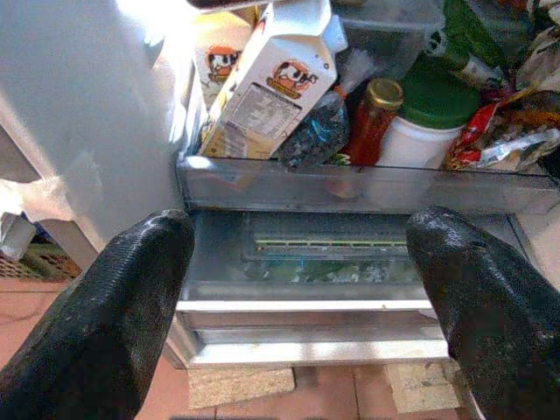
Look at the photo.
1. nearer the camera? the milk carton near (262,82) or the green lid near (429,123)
milk carton
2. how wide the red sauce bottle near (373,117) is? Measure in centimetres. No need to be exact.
4
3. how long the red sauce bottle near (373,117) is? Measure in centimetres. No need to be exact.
9
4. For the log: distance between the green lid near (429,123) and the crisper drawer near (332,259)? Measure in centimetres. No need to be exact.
20
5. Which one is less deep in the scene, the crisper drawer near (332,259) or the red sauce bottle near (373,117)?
red sauce bottle
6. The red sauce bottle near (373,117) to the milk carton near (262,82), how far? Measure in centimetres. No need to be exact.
12
